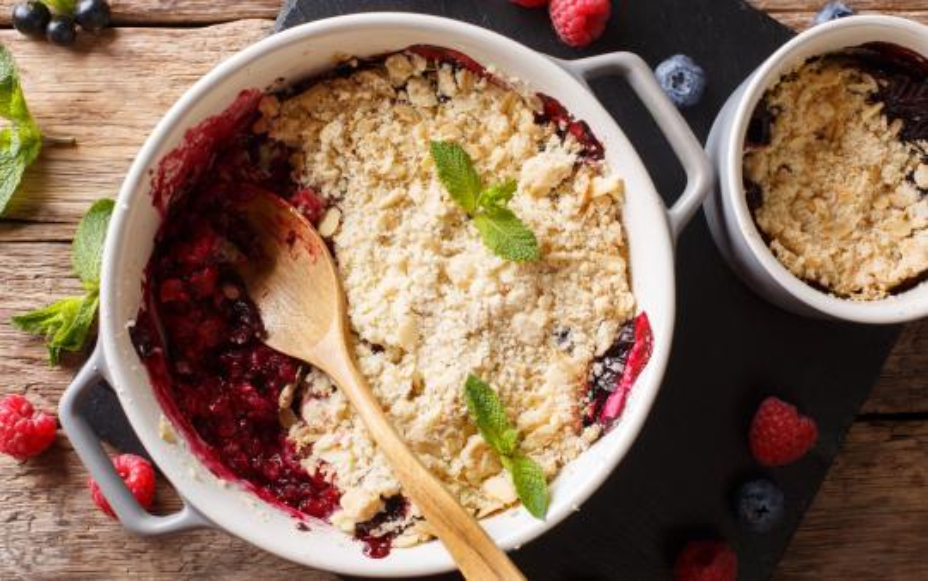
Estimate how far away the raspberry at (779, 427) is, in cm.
44.7
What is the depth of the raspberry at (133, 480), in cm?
44.7
